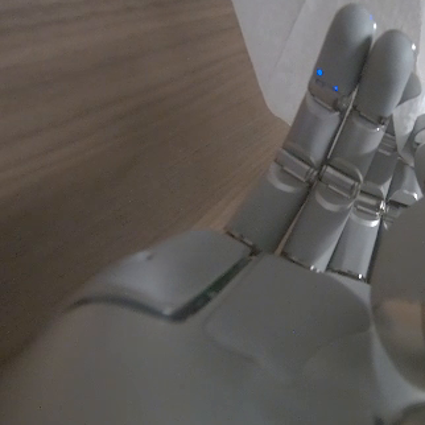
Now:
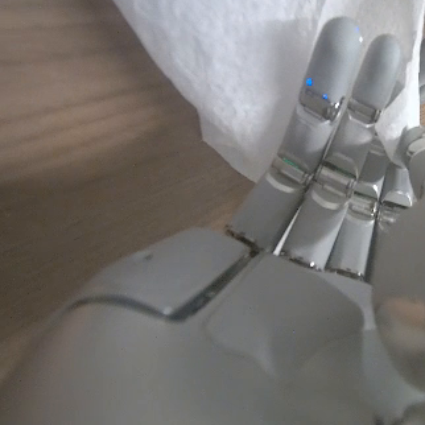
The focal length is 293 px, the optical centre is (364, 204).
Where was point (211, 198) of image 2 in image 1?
[263, 138]
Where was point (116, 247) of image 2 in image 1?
[220, 169]
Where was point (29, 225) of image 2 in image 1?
[184, 149]
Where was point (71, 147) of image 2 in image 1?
[200, 99]
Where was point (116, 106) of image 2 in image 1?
[218, 72]
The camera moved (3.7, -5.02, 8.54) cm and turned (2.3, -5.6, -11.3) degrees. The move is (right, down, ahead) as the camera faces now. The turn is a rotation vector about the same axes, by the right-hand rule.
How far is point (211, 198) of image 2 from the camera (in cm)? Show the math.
In image 1: (263, 138)
Lens distortion: small, but non-square pixels can throw off triangulation
Depth ≈ 16.5 cm
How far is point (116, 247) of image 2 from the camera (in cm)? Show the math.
In image 1: (220, 169)
Lens distortion: small
Corrected for the turn = (220, 169) rotated by (-2.3, 5.6, 11.3) degrees = (262, 158)
Parallax in x = 262 - 116 = 146 px
Pixels from centre = 262 - 364 = -102 px
Depth = (focal length · move right - pixels from centre · move ahead) / parallax = (293 · 3.7 - (-102) · 8.54) / 146 = (1084.1 - (-871.08)) / 146 = 1955.18 / 146 = 13.4 cm
